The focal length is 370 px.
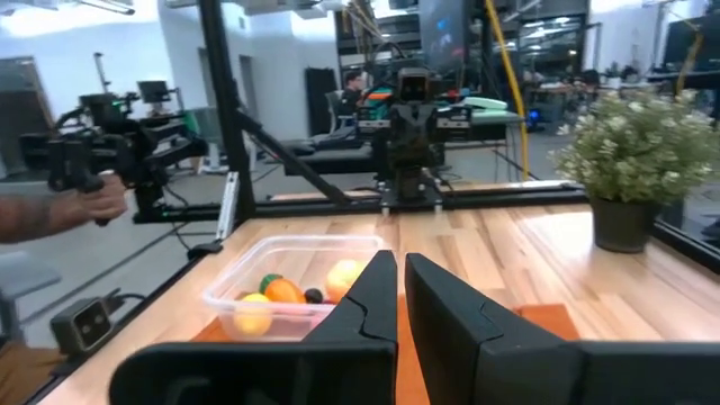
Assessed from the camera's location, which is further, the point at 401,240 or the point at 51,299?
the point at 51,299

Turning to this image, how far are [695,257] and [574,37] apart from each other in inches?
194.74

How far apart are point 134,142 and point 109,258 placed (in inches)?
98.08

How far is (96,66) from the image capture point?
438.2cm

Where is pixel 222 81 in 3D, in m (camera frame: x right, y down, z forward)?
(-0.274, -0.250, 0.737)

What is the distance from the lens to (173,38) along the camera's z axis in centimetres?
491.4

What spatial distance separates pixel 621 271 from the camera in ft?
1.542

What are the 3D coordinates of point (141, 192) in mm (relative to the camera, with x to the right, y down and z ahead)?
(-505, -28, 849)

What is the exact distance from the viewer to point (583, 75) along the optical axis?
4468 mm

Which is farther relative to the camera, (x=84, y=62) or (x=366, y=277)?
(x=84, y=62)

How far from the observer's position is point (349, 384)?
3.7 cm

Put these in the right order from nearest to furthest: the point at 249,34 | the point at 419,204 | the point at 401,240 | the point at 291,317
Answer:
the point at 291,317 < the point at 401,240 < the point at 419,204 < the point at 249,34

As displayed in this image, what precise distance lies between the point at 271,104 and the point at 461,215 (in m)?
4.778

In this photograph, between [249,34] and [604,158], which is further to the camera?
[249,34]

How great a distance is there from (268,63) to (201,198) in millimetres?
4472

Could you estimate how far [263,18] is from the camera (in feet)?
15.635

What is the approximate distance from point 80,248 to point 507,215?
3.417 metres

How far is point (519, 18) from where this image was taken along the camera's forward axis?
4439 millimetres

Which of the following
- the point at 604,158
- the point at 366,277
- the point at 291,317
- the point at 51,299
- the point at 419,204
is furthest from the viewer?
the point at 51,299

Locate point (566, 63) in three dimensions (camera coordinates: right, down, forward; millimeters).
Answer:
(2585, -1749, 4484)

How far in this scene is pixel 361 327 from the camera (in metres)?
0.063

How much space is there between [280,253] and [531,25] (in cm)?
505.5

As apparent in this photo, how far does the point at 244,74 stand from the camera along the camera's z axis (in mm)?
5014
